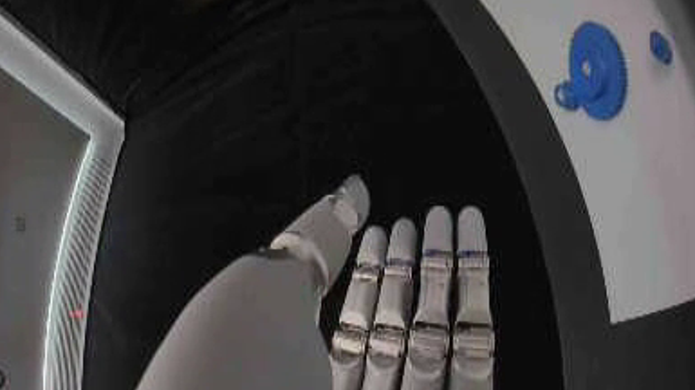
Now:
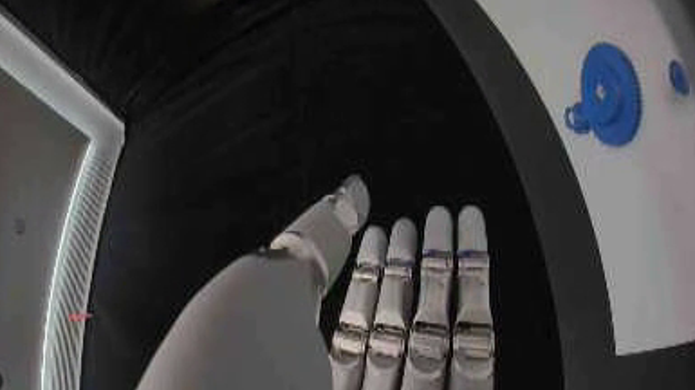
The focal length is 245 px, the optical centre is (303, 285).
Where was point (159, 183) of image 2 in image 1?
[159, 180]
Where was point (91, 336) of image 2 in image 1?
[92, 334]
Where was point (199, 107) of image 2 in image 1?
[198, 104]
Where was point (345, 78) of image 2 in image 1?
[344, 74]
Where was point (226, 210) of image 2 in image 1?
[226, 206]
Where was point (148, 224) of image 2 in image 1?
[149, 222]
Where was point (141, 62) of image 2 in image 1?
[140, 60]
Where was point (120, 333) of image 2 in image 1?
[120, 330]
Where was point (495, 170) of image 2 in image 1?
[494, 164]
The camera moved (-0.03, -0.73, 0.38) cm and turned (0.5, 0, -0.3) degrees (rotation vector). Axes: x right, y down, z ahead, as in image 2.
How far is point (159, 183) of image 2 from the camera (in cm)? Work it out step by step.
Match in image 1: (159, 180)
Lens distortion: too large to triangulate
Depth by eye ~ 102.6 cm
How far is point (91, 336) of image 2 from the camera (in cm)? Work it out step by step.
Match in image 1: (92, 334)
Lens distortion: too large to triangulate
Depth by eye ~ 112.8 cm
